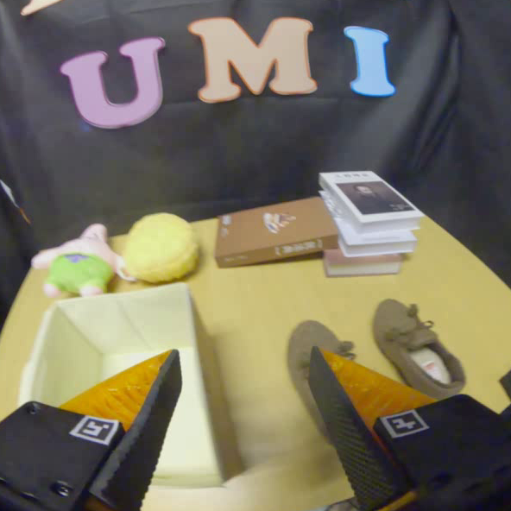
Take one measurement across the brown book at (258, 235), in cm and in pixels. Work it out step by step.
Physical size: about 25.2 cm
Opposite edges: (216, 244), (333, 221)
Size in the image = sqrt((333 - 216)^2 + (244 - 221)^2) = 119 px
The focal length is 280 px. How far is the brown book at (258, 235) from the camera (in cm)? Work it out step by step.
Depth = focal length * physical size / size in the image = 280 * 25.2 / 119 = 59.3 cm
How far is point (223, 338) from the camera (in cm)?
42.8
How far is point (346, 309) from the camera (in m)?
0.46
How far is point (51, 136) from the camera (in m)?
0.64
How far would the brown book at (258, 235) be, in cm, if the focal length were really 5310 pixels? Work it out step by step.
Depth = focal length * physical size / size in the image = 5310 * 25.2 / 119 = 1124.5 cm
